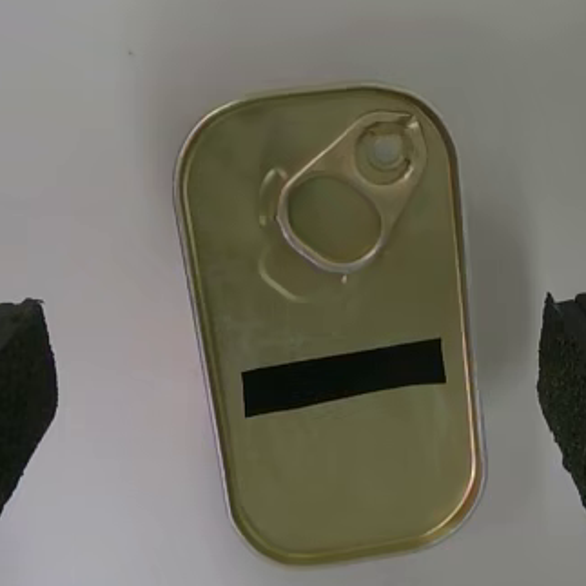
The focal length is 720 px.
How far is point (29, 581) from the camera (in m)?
0.201
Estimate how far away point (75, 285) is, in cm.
18.4
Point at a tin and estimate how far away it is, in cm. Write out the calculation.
Location: (336, 476)
Edges: (308, 91), (350, 561)
Size in the image = √((350 − 308)² + (561 − 91)²) = 472 px
Physical size ≈ 10.0 cm
Distance = focal length × physical size ÷ size in the image = 720 × 10.0 ÷ 472 = 15.3 cm
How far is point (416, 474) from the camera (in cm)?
15.7
